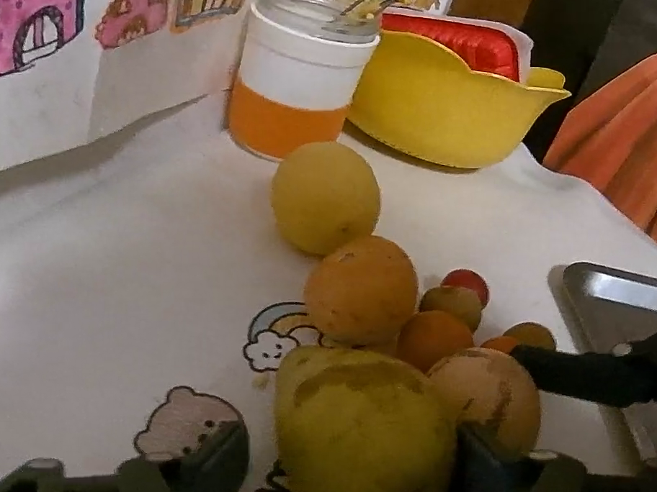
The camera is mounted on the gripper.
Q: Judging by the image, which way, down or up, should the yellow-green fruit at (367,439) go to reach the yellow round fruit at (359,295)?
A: up
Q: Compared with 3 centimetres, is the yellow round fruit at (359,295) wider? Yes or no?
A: yes
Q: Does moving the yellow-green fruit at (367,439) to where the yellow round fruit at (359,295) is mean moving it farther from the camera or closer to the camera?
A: farther
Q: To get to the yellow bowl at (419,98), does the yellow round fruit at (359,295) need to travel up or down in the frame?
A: up
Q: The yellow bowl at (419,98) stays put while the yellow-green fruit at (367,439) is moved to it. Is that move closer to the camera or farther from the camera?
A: farther
